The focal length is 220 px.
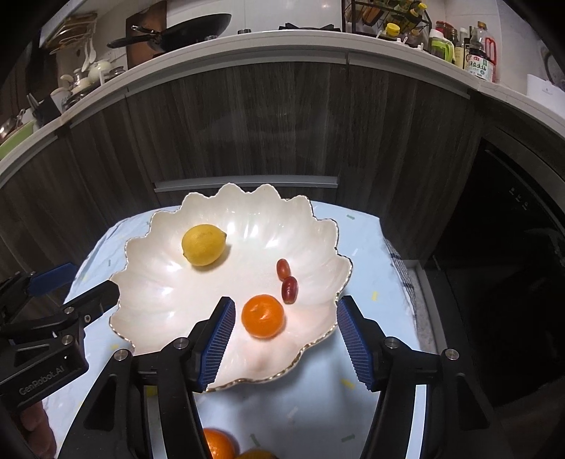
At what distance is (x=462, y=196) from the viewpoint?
48.7 cm

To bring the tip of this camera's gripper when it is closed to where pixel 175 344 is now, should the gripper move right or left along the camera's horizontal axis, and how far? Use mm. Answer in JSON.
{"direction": "left", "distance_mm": 45}

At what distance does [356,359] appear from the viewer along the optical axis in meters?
0.08

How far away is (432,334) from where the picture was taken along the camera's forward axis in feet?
2.09

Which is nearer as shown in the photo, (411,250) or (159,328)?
(159,328)

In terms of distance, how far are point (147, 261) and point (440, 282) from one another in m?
0.83

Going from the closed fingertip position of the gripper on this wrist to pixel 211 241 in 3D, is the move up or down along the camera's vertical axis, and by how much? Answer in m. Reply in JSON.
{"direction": "up", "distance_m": 0.039}

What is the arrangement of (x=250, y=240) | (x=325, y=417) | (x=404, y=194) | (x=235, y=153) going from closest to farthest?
(x=325, y=417), (x=250, y=240), (x=235, y=153), (x=404, y=194)

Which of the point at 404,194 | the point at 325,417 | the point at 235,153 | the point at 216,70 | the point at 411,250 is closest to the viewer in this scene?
the point at 325,417

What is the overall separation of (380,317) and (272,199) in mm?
216

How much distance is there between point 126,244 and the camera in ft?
0.78

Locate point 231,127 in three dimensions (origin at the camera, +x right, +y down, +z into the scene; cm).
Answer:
(-13.6, -28.8, 47.9)

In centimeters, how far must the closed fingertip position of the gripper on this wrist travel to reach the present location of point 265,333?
9.5

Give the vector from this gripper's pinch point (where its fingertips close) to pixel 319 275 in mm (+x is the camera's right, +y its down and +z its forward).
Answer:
(37, 1, 118)

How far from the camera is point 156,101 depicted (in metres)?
0.41

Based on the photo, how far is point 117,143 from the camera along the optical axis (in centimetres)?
48.4

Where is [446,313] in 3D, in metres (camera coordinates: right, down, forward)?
(0.541, 0.238, 0.563)

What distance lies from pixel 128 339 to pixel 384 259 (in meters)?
0.33

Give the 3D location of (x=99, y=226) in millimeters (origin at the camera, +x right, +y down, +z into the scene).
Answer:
(-824, -76, 697)

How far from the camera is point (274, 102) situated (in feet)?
1.41

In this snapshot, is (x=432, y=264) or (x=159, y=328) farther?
(x=432, y=264)

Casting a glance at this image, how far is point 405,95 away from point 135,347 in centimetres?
66.0

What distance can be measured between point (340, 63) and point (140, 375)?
1.830 ft

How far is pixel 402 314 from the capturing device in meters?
0.22

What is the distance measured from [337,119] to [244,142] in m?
0.24

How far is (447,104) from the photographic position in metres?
0.35

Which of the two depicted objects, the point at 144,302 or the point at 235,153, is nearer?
the point at 144,302
